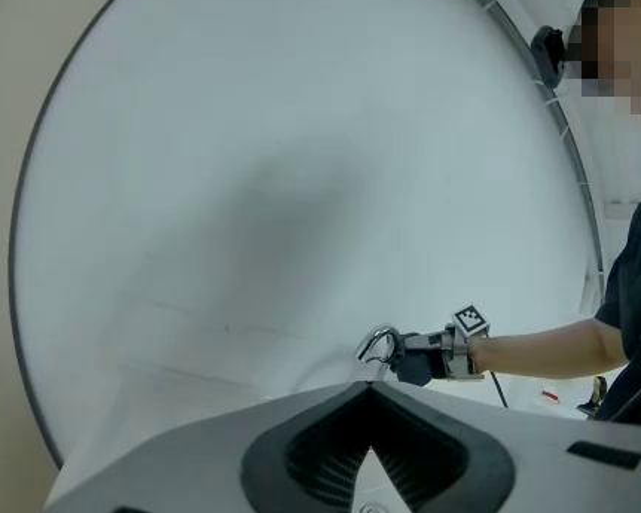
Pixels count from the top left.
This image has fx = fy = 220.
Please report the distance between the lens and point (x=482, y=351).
~0.343 m
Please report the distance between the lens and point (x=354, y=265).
~0.492 m
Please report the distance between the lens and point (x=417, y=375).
~0.396 m
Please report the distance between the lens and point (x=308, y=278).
~0.462 m
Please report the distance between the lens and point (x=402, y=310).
~0.539 m
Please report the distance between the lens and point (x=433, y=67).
~0.548 m
